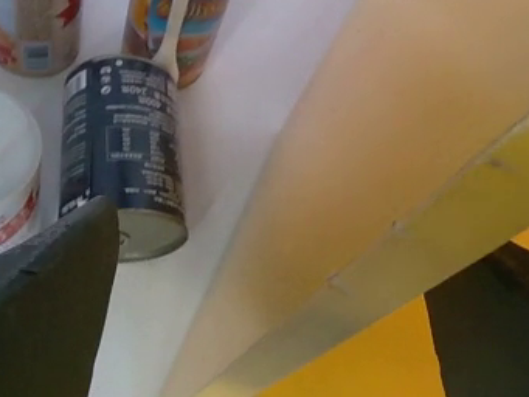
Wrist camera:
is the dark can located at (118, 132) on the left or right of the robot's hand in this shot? left
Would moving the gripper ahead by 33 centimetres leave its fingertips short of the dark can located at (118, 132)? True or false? false
